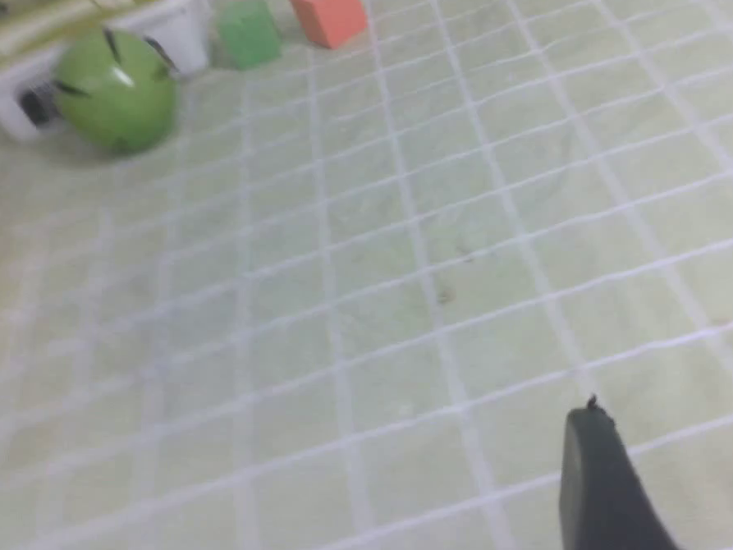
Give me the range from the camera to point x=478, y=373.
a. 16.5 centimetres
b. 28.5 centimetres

b.

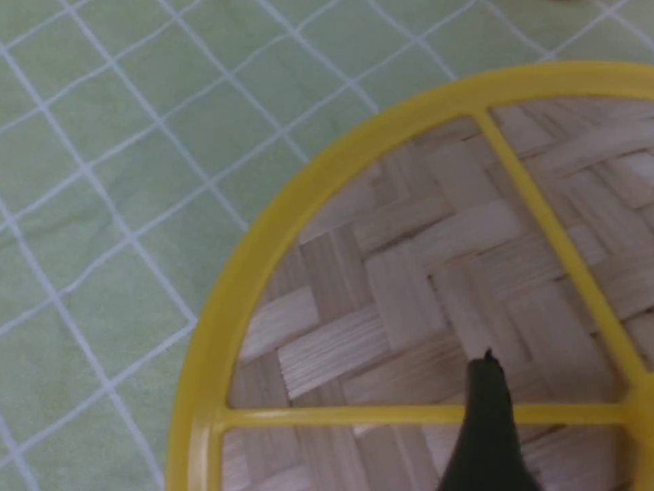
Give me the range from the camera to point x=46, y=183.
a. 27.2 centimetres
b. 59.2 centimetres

a.

